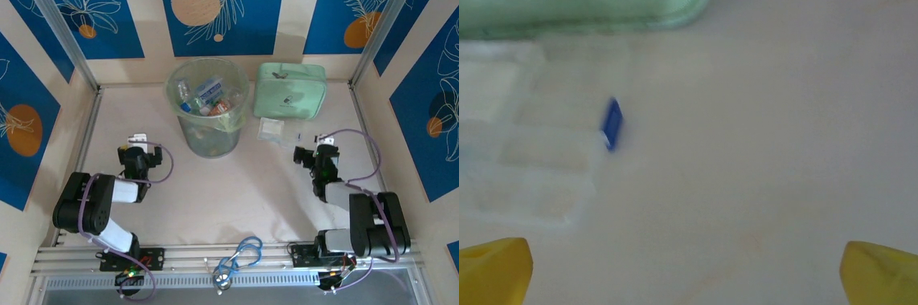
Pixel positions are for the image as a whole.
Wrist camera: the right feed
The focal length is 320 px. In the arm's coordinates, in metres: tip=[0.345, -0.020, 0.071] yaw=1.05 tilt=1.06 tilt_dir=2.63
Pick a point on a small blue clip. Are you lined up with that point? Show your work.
Small blue clip: at (612, 122)
Where the gripper would land if it went straight down: (688, 289)
Offset right in the picture: about -0.042 m
Offset up in the picture: about 0.084 m
Picture right, in the arm's axes = (cos(yaw), sin(yaw)) = (cos(1.05), sin(1.05)) = (0.498, 0.867)
Picture up, in the arm's axes = (-sin(yaw), cos(yaw)) = (-0.867, 0.498)
Move = offset right * picture right + offset up * picture up = -0.042 * (0.498, 0.867) + 0.084 * (-0.867, 0.498) = (-0.094, 0.005) m
New position = tip + move = (0.345, -0.020) + (-0.094, 0.005) = (0.251, -0.015) m
Distance to move = sqrt((-0.094)^2 + 0.005^2) = 0.094 m
Lined up (within 0.02 m)? 0.094 >= 0.02, so no
